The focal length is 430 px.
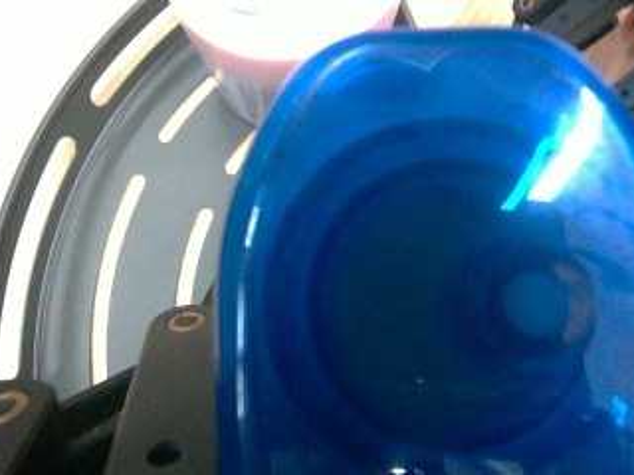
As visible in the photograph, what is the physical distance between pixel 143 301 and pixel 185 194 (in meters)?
0.057

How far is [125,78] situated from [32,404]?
0.201 metres

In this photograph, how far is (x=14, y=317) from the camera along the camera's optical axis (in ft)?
0.700

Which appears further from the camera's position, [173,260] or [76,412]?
[173,260]

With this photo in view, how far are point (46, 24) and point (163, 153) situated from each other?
10.7 cm

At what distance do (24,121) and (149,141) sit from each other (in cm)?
7.1

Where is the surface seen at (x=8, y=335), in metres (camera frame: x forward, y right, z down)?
(0.212, -0.151, 0.048)

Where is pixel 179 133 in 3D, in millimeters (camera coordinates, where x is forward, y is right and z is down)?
(228, -72, -55)

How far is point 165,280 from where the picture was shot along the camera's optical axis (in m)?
0.214

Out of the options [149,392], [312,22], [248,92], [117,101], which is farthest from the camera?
[117,101]

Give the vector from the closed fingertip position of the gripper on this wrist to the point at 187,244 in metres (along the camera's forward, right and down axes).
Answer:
(0.104, -0.077, -0.004)

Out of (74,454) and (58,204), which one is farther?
(58,204)

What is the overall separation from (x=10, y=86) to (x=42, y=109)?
0.079 ft

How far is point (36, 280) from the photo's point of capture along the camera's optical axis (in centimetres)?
21.1

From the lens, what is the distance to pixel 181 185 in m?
0.223

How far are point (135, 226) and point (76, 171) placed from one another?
0.042 m

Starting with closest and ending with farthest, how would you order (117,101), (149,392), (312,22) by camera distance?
(149,392), (312,22), (117,101)

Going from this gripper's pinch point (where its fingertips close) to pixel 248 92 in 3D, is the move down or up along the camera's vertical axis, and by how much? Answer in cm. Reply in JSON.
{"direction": "up", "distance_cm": 7.0}

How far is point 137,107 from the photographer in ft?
0.758

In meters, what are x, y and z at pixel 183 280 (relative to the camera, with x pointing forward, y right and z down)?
(0.214, -0.066, 0.021)

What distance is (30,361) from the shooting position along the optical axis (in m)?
0.205

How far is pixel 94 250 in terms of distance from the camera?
0.715 ft

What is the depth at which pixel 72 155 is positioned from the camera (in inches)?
8.44

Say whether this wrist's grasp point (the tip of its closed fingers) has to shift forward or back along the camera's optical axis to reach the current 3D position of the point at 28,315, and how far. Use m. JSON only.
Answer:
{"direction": "forward", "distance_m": 0.093}

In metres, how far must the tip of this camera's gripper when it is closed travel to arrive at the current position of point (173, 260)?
0.132

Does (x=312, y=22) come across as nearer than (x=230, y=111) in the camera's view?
Yes

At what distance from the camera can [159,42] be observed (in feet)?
0.746
